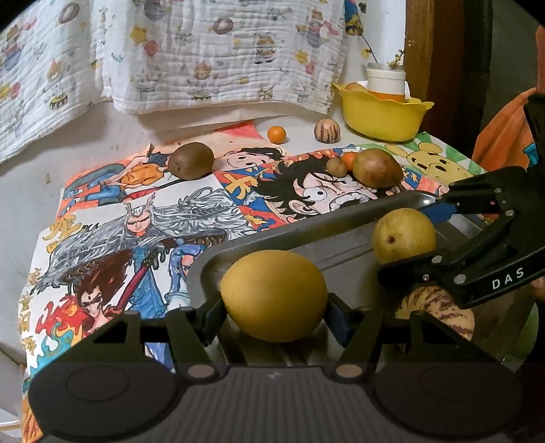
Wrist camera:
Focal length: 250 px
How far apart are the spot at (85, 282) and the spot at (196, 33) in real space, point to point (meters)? Looks like 0.385 m.
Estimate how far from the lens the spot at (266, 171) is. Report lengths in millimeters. Around 344 mm.
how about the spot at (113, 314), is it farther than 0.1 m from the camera yes
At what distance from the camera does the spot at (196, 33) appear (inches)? The depth is 11.5 in.
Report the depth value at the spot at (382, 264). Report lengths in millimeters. 176 mm from the camera.
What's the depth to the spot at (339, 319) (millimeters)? Its depth is about 115 mm.
